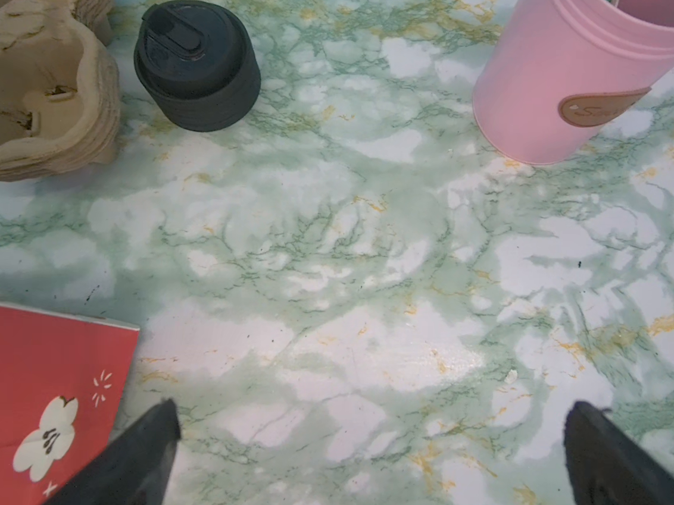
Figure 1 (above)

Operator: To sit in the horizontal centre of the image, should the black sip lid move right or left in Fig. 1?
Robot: right
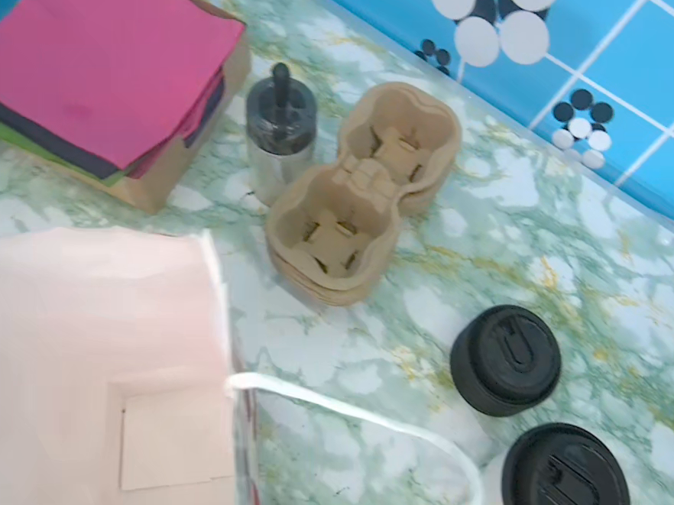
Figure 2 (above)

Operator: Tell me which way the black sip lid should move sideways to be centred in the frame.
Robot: left
